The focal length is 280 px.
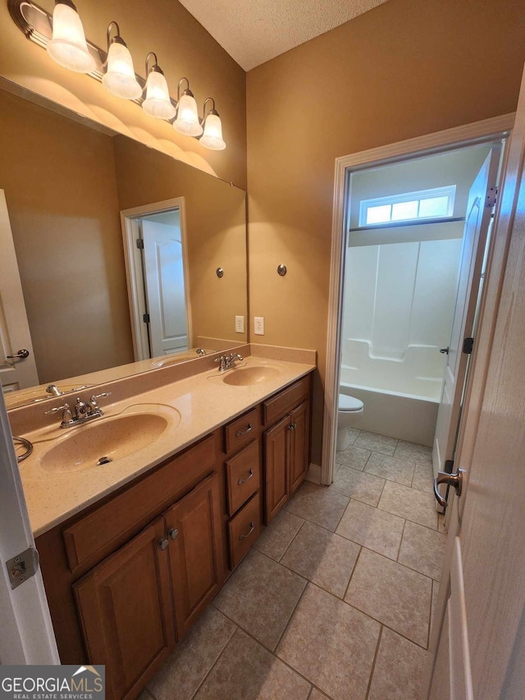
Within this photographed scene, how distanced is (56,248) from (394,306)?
3.14 m

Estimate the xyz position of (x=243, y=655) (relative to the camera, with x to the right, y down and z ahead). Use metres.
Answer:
(-0.07, 1.18, 1.08)

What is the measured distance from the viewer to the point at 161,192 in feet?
4.66

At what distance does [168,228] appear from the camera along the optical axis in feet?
5.01

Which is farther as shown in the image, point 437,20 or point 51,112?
point 437,20

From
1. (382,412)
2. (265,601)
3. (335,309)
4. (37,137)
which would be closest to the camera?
(37,137)

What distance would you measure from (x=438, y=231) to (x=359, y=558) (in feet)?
9.57

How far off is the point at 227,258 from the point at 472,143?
142cm

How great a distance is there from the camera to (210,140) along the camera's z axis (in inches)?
60.0

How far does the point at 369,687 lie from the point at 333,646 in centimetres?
15

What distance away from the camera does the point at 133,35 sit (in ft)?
3.90

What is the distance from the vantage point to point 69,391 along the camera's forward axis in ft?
3.70

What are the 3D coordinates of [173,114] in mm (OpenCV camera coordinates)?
(-419, -1108, 1309)

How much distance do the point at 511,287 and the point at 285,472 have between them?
152cm

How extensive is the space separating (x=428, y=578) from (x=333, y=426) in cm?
88

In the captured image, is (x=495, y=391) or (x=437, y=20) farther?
(x=437, y=20)

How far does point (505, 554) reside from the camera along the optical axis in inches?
12.9

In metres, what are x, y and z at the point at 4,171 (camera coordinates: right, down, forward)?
(-0.86, -0.59, 0.92)

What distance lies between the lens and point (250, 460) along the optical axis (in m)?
1.35

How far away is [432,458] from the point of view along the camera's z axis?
215cm

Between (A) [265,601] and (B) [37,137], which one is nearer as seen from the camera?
(B) [37,137]

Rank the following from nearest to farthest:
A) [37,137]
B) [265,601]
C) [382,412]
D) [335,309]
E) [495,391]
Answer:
[495,391] → [37,137] → [265,601] → [335,309] → [382,412]

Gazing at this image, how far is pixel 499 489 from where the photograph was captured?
38 centimetres
